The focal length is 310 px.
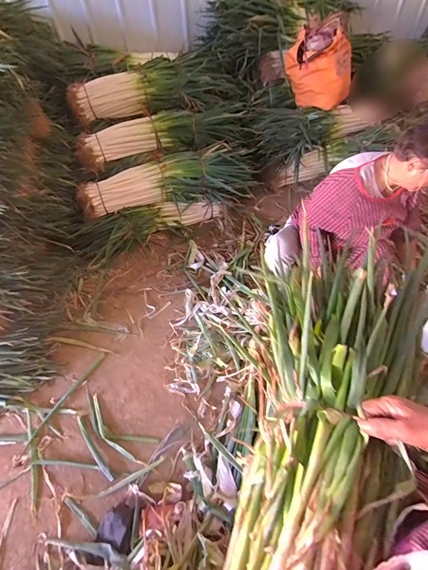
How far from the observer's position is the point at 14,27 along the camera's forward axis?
1547 mm

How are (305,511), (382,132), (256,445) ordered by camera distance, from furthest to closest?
(382,132), (256,445), (305,511)

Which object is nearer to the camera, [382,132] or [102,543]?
[102,543]

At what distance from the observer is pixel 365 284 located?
53.1cm

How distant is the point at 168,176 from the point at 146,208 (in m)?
0.232

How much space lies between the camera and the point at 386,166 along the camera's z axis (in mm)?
1113

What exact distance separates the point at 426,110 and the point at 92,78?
2175mm

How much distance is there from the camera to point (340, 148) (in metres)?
1.990

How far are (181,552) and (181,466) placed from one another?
0.938ft

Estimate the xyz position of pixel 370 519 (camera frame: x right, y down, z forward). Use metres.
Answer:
(0.200, 0.299, 0.400)

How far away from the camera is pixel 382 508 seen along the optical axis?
406 millimetres

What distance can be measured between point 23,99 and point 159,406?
63.26 inches

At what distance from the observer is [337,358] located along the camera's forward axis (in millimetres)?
456

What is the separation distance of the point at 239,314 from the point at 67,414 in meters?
0.872

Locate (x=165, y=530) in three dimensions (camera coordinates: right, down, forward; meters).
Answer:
(-0.154, 0.778, 0.993)

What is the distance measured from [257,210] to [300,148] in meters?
0.435

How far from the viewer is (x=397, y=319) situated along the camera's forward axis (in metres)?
0.521

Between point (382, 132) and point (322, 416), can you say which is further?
point (382, 132)

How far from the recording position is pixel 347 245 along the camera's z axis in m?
1.269

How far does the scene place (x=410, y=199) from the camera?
1.228m

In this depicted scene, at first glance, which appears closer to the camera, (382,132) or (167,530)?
(167,530)

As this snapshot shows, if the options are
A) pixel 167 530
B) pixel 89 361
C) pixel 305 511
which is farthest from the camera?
pixel 89 361

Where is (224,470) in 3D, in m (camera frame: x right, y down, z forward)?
(0.037, 0.666, 1.123)
